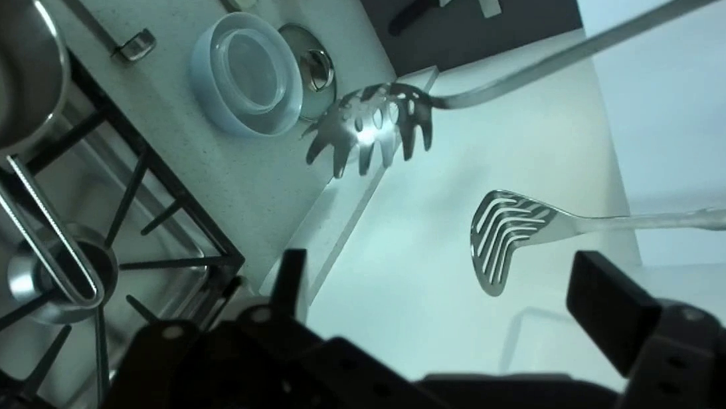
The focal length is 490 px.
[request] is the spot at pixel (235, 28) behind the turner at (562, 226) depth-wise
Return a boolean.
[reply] True
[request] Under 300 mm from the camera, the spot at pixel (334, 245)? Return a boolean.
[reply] False
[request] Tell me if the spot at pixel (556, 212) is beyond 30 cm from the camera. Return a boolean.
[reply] True
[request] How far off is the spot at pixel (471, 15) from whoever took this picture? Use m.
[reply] ~1.003 m.
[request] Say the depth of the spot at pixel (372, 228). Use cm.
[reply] ~75.5 cm.
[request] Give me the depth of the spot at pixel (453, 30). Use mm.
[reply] ~1037 mm.
